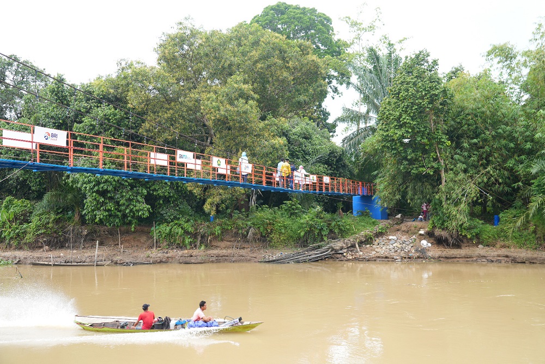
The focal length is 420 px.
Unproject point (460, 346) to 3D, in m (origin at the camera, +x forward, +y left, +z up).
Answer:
(7.79, -3.45, -3.02)

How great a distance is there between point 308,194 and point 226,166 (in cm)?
728

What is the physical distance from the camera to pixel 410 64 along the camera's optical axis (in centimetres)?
1859

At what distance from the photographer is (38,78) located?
2617 centimetres

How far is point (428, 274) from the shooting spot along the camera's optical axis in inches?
593

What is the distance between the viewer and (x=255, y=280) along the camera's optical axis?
14.7 meters

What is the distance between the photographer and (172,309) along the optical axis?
35.5 feet

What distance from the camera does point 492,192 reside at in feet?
59.5

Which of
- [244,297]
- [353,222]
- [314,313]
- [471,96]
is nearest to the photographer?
[314,313]

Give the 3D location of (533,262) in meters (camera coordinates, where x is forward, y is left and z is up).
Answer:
(16.34, -10.06, -3.10)

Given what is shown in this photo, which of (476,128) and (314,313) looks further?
(476,128)

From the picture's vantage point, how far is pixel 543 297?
37.1 feet

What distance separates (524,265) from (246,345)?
13.0 m

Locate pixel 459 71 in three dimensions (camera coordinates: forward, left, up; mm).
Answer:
(23859, -10518, 6216)

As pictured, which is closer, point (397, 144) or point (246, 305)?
point (246, 305)

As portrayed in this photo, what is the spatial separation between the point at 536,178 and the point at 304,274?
9.80 meters

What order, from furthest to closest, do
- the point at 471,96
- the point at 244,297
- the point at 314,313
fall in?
the point at 471,96, the point at 244,297, the point at 314,313

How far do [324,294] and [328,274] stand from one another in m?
3.47

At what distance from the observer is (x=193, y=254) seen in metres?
19.0

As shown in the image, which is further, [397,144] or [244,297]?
[397,144]

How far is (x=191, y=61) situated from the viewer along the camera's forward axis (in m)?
20.3

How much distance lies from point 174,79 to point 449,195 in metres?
12.9

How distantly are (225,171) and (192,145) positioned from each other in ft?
13.1
